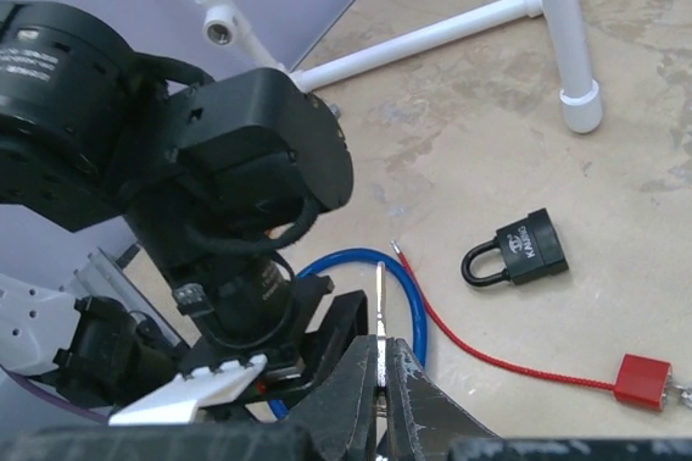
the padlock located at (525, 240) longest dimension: 8.9 centimetres
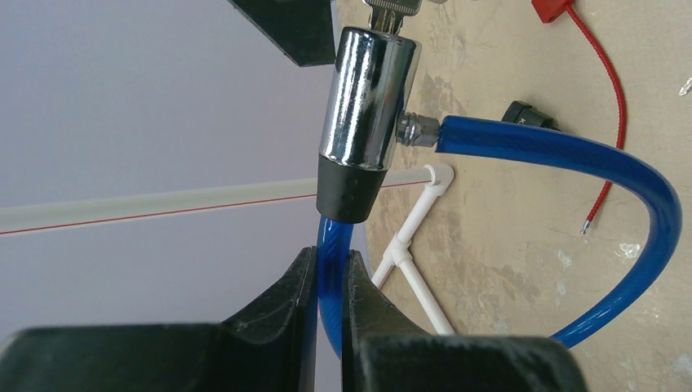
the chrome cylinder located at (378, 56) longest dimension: 3.8 centimetres
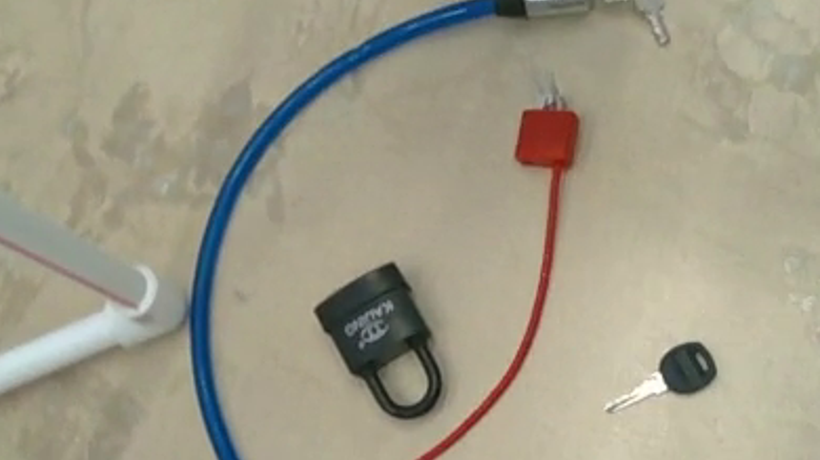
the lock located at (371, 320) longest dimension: 8.9 centimetres
